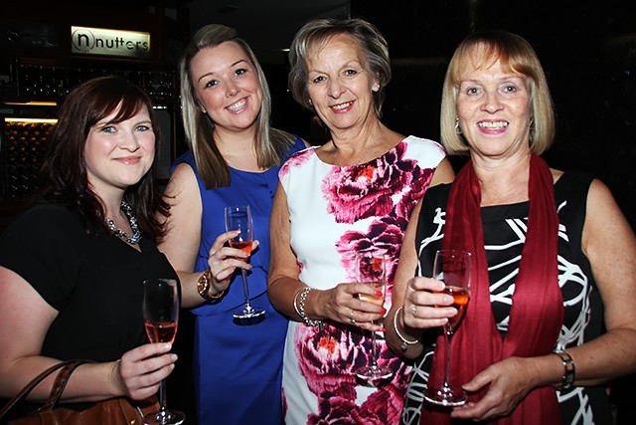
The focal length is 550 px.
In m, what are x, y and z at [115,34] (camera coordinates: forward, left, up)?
(6.85, 2.52, 2.22)

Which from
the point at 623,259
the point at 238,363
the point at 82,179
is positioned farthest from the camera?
the point at 238,363

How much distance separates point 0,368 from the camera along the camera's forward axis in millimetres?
1620

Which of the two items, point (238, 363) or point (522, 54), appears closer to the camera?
point (522, 54)

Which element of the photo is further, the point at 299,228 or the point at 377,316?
the point at 299,228

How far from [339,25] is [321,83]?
25cm

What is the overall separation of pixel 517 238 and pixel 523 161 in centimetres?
29

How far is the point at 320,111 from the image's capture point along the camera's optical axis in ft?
7.72

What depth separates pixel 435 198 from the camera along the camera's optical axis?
2012 millimetres

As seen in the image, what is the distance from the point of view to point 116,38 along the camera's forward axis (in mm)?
6836

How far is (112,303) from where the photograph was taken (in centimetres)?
183

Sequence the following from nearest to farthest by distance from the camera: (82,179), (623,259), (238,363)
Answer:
(623,259)
(82,179)
(238,363)

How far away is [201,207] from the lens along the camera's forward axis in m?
2.58

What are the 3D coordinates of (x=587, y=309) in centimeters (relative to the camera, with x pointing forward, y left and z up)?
(172, -85, -30)

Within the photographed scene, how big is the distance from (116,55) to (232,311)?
529 centimetres

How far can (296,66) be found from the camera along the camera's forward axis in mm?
2443

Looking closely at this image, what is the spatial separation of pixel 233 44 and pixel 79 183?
44.7 inches

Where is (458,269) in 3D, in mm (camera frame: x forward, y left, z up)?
(1524, -391, -157)

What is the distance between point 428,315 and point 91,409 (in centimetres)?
106

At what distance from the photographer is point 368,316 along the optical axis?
5.89 ft

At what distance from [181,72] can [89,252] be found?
50.0 inches

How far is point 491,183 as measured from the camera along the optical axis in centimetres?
193

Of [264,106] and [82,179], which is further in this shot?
[264,106]
